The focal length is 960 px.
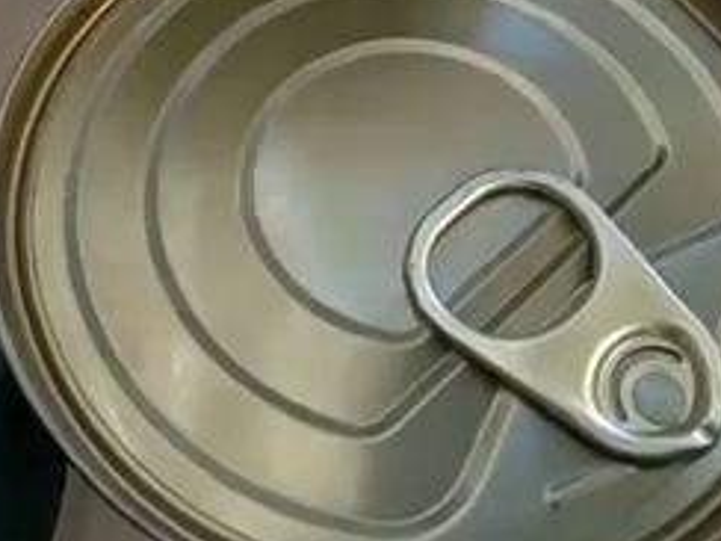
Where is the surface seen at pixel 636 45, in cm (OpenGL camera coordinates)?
(2.7, 2.2, -9.3)

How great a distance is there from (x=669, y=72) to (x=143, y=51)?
0.166 ft

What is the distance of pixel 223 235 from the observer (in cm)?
8.5

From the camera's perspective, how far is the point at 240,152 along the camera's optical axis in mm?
87

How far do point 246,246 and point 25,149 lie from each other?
0.073 ft

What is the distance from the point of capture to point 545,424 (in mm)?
81

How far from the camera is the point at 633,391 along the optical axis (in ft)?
0.266

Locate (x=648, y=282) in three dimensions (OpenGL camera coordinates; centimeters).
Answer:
(2.5, -0.1, -8.3)

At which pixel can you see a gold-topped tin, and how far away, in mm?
[418, 240], 84 mm

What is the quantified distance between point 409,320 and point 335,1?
1.29 inches

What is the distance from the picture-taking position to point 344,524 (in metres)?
0.077

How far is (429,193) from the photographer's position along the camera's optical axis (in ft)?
0.286

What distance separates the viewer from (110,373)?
8.0 cm

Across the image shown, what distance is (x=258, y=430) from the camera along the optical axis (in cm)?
7.9
